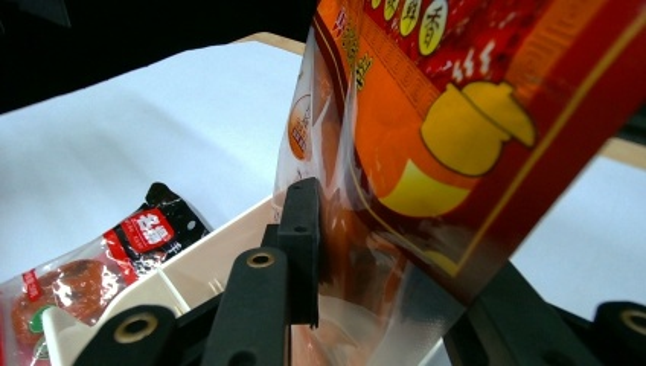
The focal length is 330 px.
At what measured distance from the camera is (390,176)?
6.3 cm

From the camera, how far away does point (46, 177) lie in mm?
351

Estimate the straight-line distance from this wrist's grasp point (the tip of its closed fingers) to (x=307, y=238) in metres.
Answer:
0.037

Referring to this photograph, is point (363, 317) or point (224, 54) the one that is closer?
point (363, 317)

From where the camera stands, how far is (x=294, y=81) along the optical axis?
481 millimetres

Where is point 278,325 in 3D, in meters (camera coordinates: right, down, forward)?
(-0.007, 0.023, 0.053)

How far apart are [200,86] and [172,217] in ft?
0.914

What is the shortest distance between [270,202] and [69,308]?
14.7 cm

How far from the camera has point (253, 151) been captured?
1.189 feet

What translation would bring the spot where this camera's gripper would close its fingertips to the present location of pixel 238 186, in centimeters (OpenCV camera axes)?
(-9.1, -0.3, 21.0)

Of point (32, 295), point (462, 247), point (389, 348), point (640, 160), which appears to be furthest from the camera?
point (640, 160)

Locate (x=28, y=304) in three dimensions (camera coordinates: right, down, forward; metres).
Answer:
(-0.195, 0.081, 0.219)

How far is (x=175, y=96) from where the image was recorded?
1.542 ft

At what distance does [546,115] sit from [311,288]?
5.9 centimetres

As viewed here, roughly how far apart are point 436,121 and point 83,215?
35.3 cm

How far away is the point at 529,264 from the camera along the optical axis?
0.785 ft

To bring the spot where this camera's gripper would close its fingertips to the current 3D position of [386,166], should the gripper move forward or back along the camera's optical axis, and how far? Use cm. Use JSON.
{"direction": "back", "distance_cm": 4.8}

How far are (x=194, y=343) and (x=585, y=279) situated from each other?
267 mm

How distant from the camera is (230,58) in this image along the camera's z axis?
56.1cm

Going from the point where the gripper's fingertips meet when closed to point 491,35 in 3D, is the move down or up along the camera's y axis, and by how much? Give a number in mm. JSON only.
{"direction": "up", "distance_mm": 26}

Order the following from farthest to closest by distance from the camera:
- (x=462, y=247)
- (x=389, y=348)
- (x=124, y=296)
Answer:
(x=124, y=296), (x=389, y=348), (x=462, y=247)

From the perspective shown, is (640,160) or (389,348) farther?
(640,160)

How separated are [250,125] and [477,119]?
1.244 feet

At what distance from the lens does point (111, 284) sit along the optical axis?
0.759 feet

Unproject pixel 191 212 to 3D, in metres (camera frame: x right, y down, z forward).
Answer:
(-0.110, 0.025, 0.277)

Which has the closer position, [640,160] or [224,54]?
[640,160]

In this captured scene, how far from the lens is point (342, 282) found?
8.4 centimetres
